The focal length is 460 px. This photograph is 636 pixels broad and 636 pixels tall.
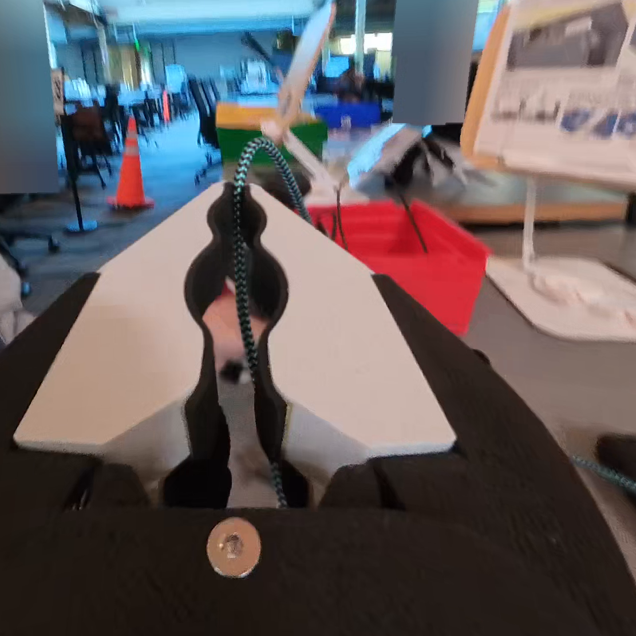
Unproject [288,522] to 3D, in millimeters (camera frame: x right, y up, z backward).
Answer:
(-4, -22, -58)

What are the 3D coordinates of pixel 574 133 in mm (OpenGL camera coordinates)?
(300, 227, -578)

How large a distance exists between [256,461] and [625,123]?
1.751 ft

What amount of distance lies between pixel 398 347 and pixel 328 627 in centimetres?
4.3

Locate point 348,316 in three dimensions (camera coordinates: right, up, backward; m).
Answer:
(0.005, 0.001, -0.089)

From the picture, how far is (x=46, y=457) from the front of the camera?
0.063 meters

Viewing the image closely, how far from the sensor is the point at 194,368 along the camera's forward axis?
0.250ft

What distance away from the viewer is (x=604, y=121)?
1.832ft

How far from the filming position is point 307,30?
811 millimetres

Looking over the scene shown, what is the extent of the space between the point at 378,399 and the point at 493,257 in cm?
73.9

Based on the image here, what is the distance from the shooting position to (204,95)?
13.777 feet

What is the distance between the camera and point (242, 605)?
52 mm

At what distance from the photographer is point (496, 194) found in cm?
94.2

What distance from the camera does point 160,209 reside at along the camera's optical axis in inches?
138.73

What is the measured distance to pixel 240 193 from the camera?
122 millimetres

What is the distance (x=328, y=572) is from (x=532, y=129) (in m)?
0.673
